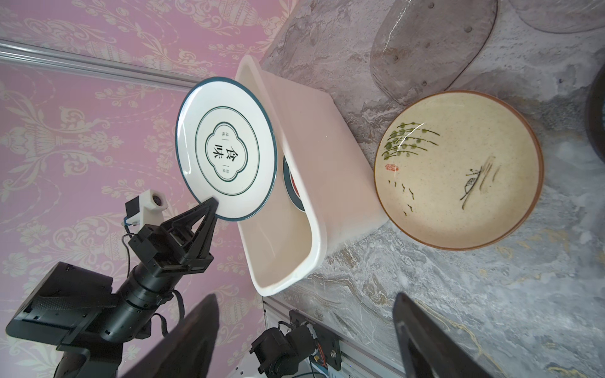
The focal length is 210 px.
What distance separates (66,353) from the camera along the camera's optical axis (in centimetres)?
26.4

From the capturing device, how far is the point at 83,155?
22.88 inches

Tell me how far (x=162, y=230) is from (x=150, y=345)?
566 mm

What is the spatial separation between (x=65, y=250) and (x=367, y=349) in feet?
2.46

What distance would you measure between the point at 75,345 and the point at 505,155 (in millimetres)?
537

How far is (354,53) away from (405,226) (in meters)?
0.30

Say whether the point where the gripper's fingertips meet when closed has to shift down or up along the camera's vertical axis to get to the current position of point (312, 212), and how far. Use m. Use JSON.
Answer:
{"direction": "up", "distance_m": 0.022}

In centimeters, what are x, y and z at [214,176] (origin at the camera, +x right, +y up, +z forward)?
(-13.6, 1.1, 32.1)

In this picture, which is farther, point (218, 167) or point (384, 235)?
point (384, 235)

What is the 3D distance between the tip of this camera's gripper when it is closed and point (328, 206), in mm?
162

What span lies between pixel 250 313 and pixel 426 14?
894 mm

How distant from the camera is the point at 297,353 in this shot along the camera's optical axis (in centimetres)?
48.0

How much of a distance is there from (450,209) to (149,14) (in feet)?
2.41

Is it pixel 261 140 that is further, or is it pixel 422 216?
pixel 422 216

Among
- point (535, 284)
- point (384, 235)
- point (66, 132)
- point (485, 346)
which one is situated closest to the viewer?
point (535, 284)

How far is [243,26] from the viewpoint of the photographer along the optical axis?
0.58m

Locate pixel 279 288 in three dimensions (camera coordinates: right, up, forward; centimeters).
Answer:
(-3.5, -13.5, 29.4)

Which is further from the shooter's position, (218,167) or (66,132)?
(66,132)

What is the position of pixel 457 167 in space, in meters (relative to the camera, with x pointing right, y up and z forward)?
(0.193, 0.020, 0.269)

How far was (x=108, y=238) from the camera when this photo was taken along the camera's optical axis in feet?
1.92

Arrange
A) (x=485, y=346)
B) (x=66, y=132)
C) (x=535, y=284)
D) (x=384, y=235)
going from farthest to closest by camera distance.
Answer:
(x=66, y=132)
(x=384, y=235)
(x=485, y=346)
(x=535, y=284)

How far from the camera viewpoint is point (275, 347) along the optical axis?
45.7cm

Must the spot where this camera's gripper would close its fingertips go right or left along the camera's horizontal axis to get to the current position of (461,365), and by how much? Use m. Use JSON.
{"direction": "right", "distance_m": 0.043}

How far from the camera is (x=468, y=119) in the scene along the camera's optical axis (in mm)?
248

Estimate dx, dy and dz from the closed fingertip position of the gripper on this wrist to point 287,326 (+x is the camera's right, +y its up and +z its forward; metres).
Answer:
(-0.052, -0.353, 0.547)

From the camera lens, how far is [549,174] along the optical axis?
0.21 metres

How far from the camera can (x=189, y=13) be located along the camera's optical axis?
522mm
